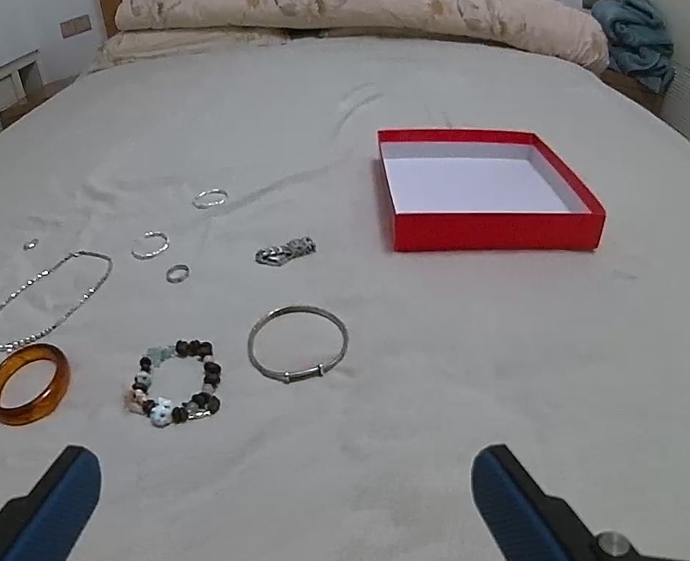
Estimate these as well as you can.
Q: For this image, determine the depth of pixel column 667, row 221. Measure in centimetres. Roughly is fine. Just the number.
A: 45
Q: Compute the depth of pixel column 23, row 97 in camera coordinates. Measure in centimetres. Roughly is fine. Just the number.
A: 161
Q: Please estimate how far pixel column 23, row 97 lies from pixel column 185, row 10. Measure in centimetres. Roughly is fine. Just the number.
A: 103
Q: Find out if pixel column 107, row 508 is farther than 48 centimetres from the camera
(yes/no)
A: No.
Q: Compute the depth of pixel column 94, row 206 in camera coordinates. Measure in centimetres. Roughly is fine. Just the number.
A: 49
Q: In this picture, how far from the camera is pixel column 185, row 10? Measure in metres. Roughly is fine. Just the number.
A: 1.24
